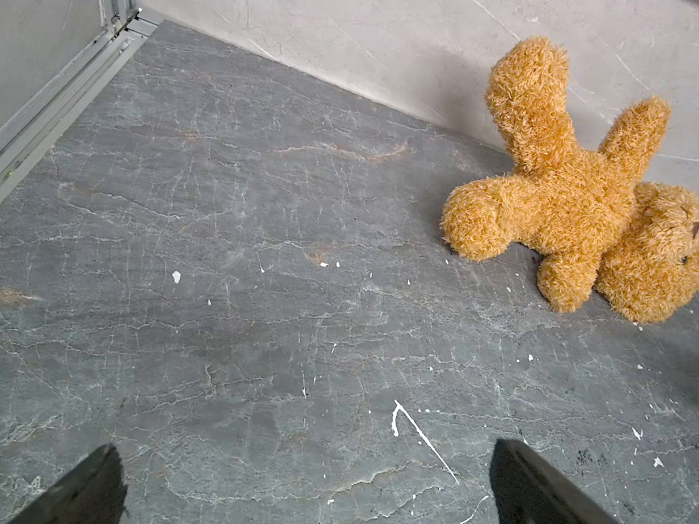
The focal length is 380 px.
Along the gripper's pointing direction, would the brown teddy bear @ (581,208) lie beyond a 0.17m advance? Yes.
left or right to line up w/ the brown teddy bear @ (581,208)? right
